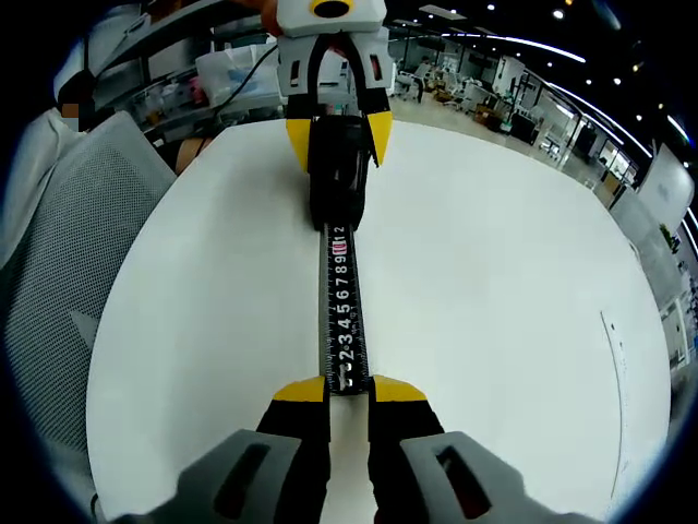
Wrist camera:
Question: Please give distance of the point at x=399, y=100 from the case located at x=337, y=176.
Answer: Around 4511 millimeters

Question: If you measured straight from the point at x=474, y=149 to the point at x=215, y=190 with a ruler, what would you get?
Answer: Around 453 millimeters

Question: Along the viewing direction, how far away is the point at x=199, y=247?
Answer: Around 176 millimeters

